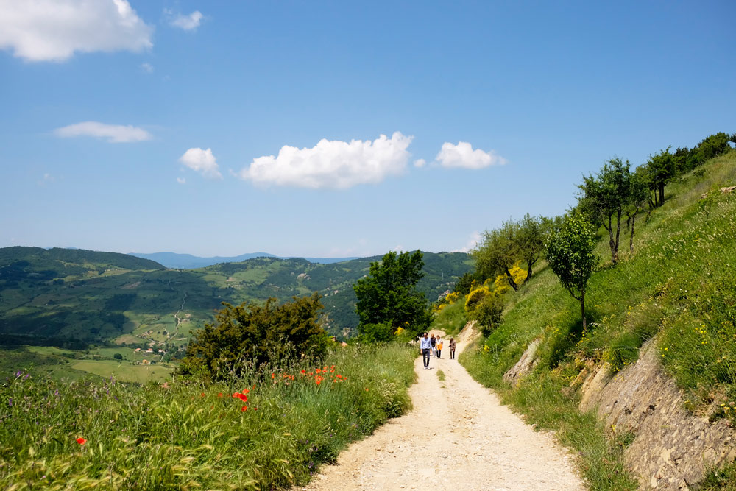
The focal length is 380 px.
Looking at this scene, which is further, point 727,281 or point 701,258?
point 701,258

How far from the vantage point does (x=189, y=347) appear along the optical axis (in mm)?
12406

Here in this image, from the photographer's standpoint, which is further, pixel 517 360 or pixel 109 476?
pixel 517 360

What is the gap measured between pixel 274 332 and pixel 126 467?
767 cm

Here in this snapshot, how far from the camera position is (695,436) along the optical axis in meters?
4.91

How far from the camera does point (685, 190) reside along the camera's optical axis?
32.3 m

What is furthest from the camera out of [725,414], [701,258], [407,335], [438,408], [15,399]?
[407,335]

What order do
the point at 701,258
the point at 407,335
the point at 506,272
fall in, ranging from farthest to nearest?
1. the point at 506,272
2. the point at 407,335
3. the point at 701,258

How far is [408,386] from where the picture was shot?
1352 centimetres

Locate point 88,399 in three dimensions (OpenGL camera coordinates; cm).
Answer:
(-346, -191, -472)

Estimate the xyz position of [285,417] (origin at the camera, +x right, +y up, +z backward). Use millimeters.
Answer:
(-1310, -2737, -6082)

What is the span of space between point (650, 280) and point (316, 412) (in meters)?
9.31

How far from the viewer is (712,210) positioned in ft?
47.3

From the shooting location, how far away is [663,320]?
23.7 feet

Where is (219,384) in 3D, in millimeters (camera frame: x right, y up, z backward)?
(-2566, -2407, -6594)

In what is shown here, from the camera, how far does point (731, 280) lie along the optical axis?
6598mm

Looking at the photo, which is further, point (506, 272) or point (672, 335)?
point (506, 272)

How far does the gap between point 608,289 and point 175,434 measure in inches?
514

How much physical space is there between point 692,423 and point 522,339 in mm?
12260

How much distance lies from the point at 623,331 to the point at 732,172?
74.5 ft

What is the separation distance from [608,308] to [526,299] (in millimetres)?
14718

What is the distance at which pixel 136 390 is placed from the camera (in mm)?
5219

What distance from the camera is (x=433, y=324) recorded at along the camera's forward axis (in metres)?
47.7
